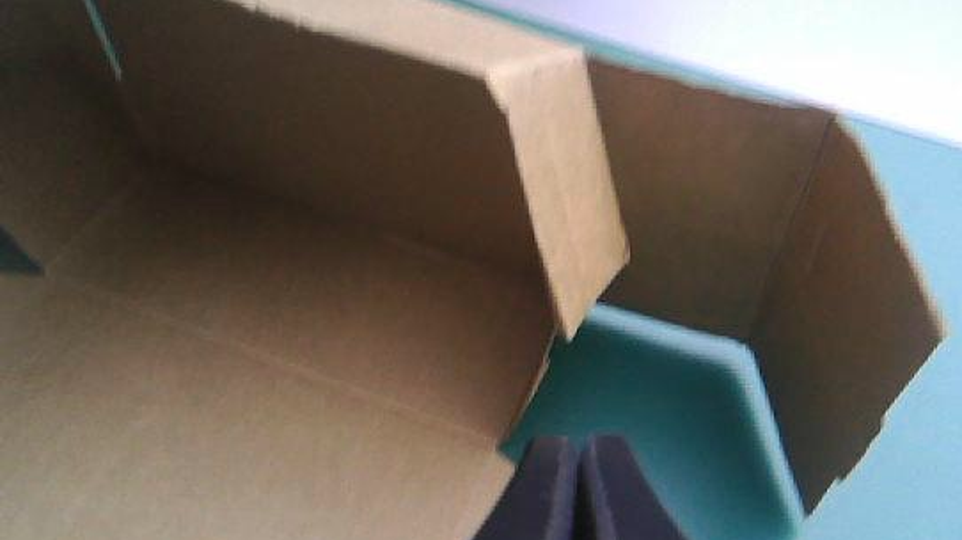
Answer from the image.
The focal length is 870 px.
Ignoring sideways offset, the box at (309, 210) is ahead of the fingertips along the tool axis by 39.4 cm.
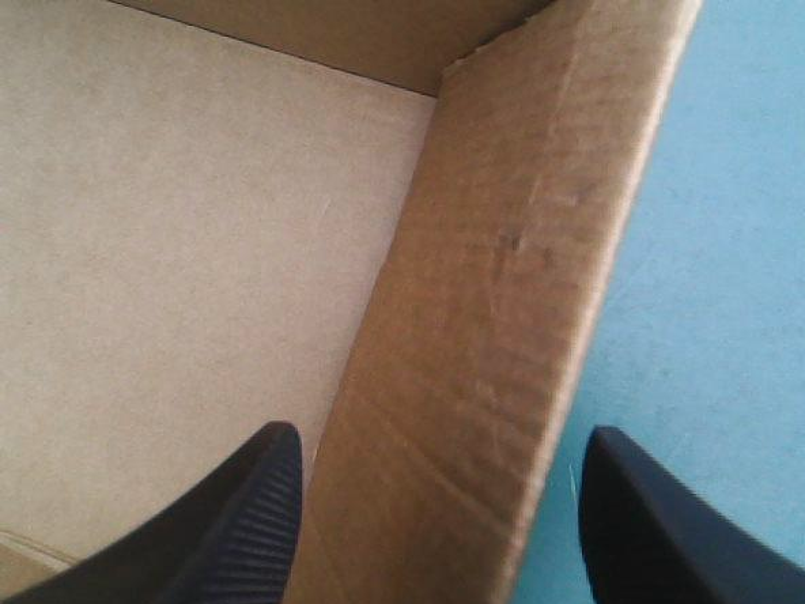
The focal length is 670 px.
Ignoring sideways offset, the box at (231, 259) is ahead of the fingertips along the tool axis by 10.5 cm.
